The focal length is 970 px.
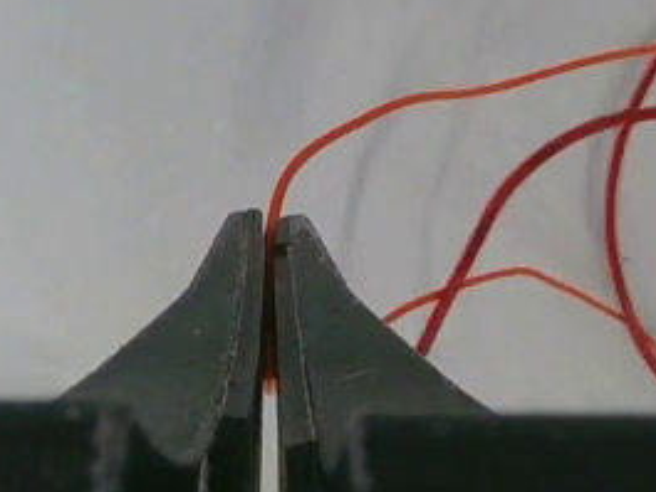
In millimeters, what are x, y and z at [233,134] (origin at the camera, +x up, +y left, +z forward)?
(31, 26, 263)

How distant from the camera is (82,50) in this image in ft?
0.839

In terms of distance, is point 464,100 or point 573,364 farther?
point 573,364

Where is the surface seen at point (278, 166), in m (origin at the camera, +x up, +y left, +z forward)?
(0.022, 0.014, 0.266)

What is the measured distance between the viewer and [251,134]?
26.3 cm

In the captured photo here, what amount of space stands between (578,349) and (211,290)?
0.631 ft

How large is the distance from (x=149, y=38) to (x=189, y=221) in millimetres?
52

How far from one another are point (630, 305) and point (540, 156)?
0.050 m

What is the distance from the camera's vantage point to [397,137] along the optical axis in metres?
0.265

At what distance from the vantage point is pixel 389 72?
0.260 meters

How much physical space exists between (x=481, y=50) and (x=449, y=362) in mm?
89

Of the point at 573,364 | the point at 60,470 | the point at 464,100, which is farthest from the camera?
the point at 573,364

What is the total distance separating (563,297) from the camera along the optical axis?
27.9cm

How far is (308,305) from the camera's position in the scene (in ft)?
0.345

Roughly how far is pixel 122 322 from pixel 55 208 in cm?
3.8

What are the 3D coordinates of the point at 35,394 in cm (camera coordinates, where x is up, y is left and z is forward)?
(-4.2, 8.5, 28.3)

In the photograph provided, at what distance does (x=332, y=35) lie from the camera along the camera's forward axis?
10.10 inches

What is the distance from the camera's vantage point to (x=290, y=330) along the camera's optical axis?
99mm

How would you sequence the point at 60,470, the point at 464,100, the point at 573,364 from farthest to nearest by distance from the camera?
the point at 573,364 → the point at 464,100 → the point at 60,470

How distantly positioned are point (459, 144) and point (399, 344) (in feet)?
0.580

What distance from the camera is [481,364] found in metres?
0.283

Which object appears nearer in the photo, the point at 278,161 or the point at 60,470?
the point at 60,470
